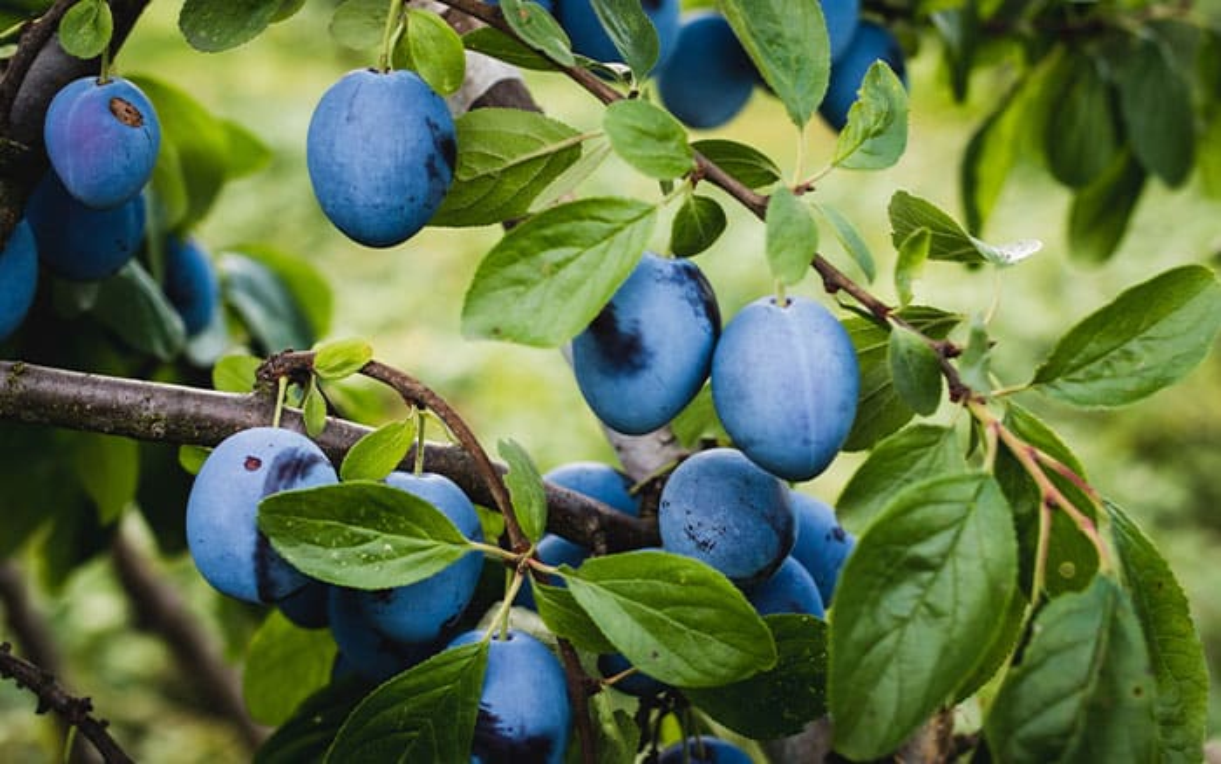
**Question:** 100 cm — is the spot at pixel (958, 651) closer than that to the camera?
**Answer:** Yes

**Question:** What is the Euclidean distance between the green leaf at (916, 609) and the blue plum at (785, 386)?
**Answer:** About 6.1 cm.

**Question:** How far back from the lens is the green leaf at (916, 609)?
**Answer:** Looks like 41.1 cm.

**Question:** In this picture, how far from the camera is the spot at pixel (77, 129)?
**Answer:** Around 50.3 cm.

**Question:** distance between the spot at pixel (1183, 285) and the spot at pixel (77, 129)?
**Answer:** Close to 27.4 cm.

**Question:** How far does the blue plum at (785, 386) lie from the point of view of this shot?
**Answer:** Around 44.3 cm.

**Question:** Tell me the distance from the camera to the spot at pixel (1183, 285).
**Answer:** 45.2 cm from the camera.

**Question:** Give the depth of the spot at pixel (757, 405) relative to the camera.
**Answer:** It's roughly 44.6 cm from the lens.

